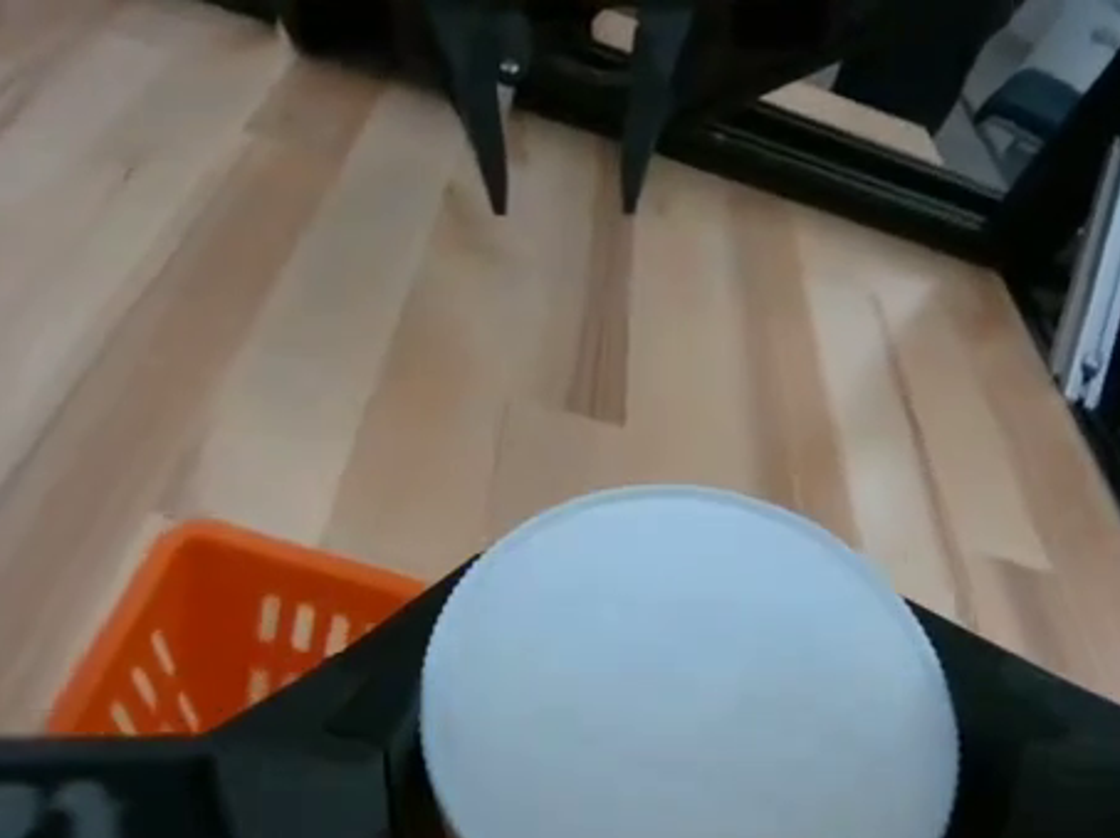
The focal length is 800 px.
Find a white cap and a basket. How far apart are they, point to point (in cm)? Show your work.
White cap: at (691, 730), depth ≈ 6.4 cm
Basket: at (241, 606), depth ≈ 14.7 cm
Offset across the image ≈ 7.2 cm
Depth offset = 14.7 − 6.4 = 8.3 cm
Total distance = √(offset across the image² + depth offset²) = √(7.2² + 8.3²) = 11.0 cm
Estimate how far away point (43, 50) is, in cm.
33.2
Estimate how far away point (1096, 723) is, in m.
0.061
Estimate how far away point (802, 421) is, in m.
0.324
